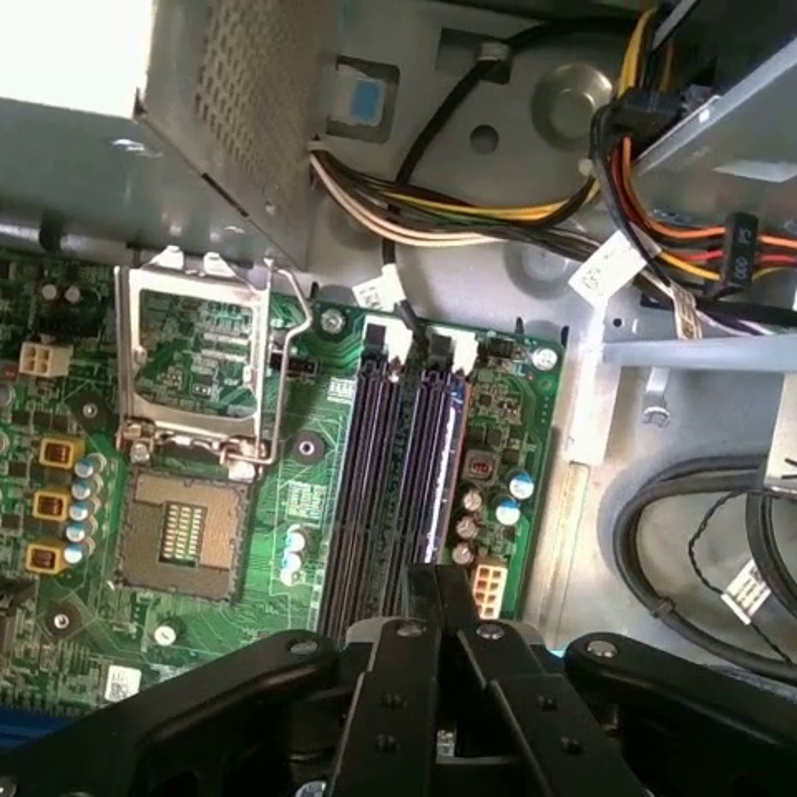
### For a two-finger grasp, how wide is the processor socket? [mm]
About 40 millimetres.

### Let me know the depth of the processor socket. [mm]
About 225 millimetres.

